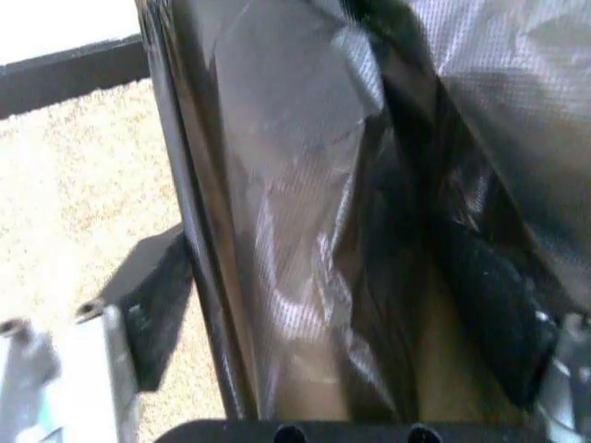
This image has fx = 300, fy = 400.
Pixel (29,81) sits 34.4 cm from the camera.
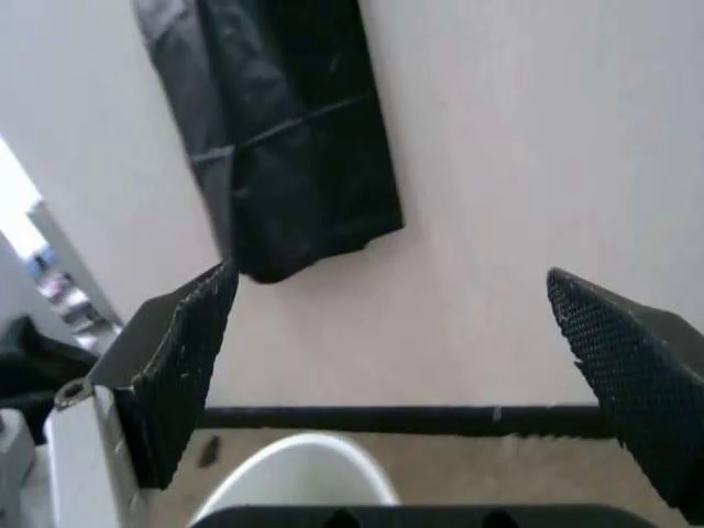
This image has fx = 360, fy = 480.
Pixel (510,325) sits 51.3 cm from the camera.
